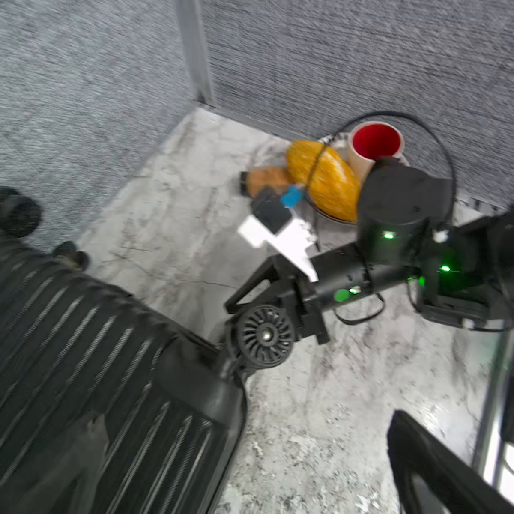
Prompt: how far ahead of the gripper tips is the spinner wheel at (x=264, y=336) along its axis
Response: About 12.2 centimeters, forward only.

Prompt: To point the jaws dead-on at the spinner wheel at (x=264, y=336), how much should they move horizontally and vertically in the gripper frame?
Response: Move the gripper 2.2 centimeters to the right and 7.0 centimeters down.

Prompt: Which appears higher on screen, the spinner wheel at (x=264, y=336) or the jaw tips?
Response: In the shot, the spinner wheel at (x=264, y=336) appears higher than the jaw tips.

